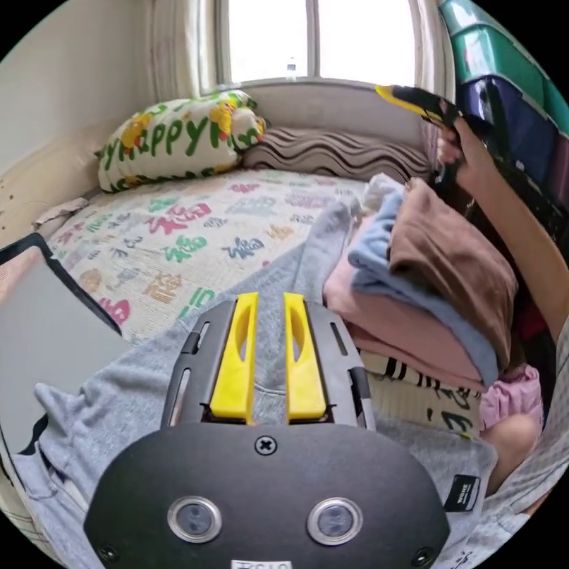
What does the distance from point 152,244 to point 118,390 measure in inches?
16.07

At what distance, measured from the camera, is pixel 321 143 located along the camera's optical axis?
88.3cm

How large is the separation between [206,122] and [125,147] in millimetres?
575

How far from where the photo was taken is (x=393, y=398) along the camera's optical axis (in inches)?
9.19

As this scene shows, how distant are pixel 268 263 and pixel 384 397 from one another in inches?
12.78

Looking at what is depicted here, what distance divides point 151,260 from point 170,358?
0.296m

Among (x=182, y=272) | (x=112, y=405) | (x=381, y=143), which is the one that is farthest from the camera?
(x=381, y=143)

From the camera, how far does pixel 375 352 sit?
10.32 inches

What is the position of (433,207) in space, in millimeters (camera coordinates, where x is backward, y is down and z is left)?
(-311, -151, -295)

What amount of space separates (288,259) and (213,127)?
84.5 centimetres

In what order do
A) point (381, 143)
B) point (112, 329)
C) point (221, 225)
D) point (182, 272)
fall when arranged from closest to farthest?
point (112, 329), point (182, 272), point (221, 225), point (381, 143)

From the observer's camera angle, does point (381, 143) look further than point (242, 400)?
Yes

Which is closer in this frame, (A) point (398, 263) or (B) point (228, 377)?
(B) point (228, 377)

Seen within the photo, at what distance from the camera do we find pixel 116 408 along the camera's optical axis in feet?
0.589

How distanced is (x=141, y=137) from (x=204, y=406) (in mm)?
1371

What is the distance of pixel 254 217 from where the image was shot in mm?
561

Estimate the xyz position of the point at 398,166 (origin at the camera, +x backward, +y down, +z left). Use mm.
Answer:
(-817, -597, -584)

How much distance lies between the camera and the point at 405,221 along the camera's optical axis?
0.249 m

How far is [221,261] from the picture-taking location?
419 millimetres

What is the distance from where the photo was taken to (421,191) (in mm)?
315

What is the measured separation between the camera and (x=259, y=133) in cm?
89.9

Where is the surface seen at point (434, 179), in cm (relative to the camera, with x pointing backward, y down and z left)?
(-80.1, -56.1, -81.0)

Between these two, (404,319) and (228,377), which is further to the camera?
(404,319)
